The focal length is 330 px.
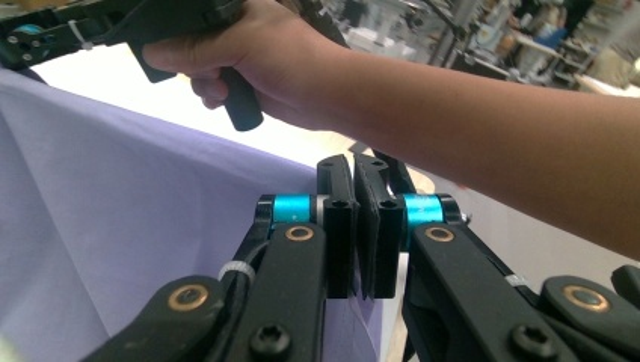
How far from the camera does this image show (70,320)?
0.640 ft

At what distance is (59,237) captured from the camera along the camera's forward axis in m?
0.233

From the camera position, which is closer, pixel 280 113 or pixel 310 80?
pixel 310 80

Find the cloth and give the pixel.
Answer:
(113, 210)

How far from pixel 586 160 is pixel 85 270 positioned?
301 mm

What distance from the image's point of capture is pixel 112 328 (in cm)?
19.9

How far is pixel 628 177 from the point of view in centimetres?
15.2

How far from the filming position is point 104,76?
17.19 inches

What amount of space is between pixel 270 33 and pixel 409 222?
0.149m

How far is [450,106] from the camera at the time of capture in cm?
18.0

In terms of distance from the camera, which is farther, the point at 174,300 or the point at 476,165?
the point at 476,165

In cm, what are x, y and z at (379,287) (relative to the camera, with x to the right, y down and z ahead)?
(1.6, 2.8, 8.7)

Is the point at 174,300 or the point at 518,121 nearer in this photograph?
the point at 174,300

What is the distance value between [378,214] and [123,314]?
203 mm

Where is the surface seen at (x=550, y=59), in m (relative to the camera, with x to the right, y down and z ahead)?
(2.343, -1.238, 3.311)

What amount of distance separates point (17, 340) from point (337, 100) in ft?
0.736

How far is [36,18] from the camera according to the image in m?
0.173

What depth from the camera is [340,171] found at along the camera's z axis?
0.334 feet
